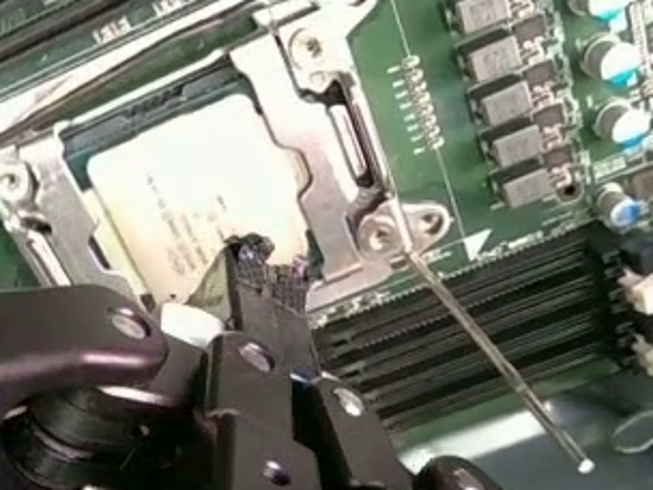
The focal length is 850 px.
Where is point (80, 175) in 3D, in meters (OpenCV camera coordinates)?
(-0.053, -0.015, 0.182)

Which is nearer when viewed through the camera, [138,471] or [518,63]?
[138,471]

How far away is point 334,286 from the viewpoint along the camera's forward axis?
209 millimetres

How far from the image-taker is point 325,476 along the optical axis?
11.3 cm

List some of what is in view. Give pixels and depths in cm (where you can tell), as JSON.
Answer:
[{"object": "thin metal lever", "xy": [492, 353]}, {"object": "metal cover", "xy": [344, 132], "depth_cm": 18.8}, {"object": "chip", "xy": [185, 196], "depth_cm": 18.6}]

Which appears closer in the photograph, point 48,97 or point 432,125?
point 48,97

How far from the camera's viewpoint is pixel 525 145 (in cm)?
19.5

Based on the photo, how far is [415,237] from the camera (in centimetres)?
20.7

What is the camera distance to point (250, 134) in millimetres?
183

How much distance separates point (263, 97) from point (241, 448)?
0.100 m

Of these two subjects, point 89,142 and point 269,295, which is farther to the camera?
point 89,142

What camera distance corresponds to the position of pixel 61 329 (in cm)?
10.2

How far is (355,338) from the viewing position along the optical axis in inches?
8.46

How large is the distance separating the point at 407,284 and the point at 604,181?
5.0cm

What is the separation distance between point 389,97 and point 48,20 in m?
0.074

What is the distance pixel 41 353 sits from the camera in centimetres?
9.5

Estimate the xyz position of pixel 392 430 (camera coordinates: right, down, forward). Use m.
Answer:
(0.017, 0.050, 0.230)

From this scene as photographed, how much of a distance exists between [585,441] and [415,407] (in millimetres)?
43
